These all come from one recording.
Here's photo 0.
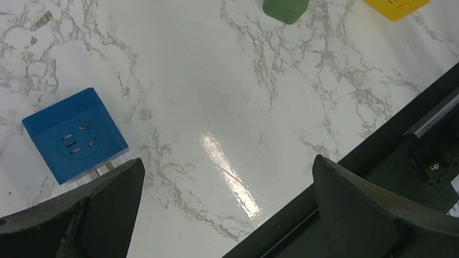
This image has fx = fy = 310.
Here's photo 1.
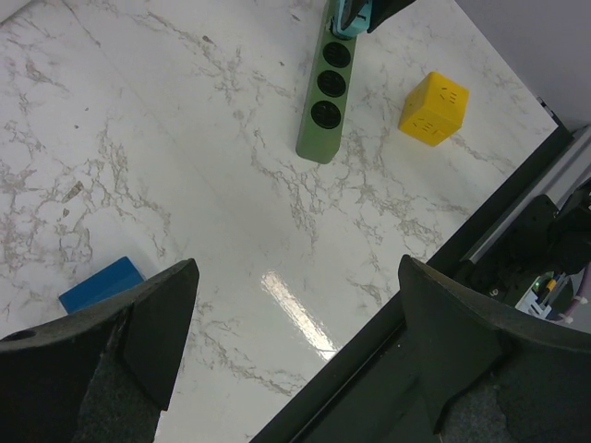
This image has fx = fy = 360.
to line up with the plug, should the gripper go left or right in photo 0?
Left
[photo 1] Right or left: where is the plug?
Left
